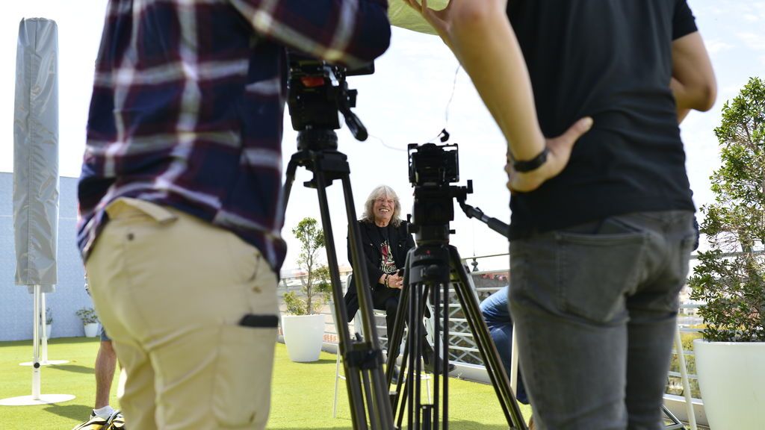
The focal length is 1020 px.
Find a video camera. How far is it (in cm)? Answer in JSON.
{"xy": [435, 189], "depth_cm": 352.0}
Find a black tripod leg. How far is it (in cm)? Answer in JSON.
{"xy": [339, 309], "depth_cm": 282.3}
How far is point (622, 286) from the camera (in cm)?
253.0
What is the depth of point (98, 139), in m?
2.567
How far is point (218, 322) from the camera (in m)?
2.470
